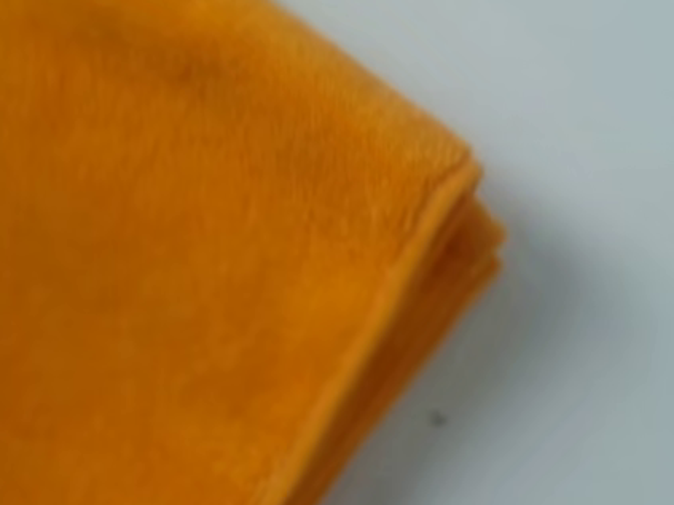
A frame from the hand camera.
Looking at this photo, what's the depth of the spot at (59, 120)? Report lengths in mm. 244 millimeters
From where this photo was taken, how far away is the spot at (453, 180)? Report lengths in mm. 225 millimeters
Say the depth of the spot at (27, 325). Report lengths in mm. 240 millimeters
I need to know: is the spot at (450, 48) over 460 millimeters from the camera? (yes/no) no
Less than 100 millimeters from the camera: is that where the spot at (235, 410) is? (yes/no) no
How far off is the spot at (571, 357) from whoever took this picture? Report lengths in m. 0.256 meters
